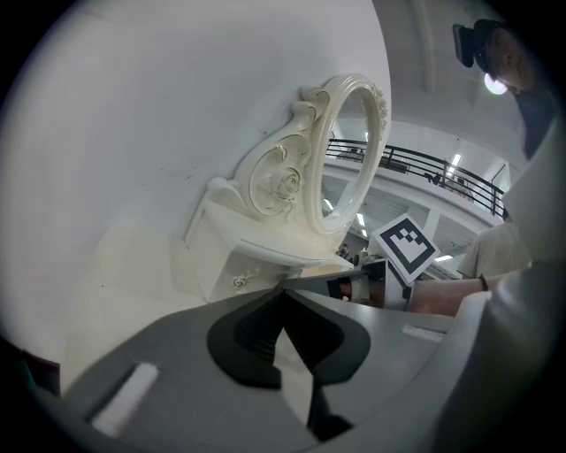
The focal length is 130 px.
Query: camera to the spot at [349, 274] distance pls
Result: ~12.7 cm
Query: Straight-line distance, the spot at [322, 217] to the spot at [272, 111]?
Result: ~32.2 cm
Query: Compute the depth of the spot at [231, 150] in camera coordinates.
Result: ~20.6 cm
Query: Which is closer to where the photo was taken from, the spot at [322, 217] or the spot at [202, 137]?
Result: the spot at [202, 137]
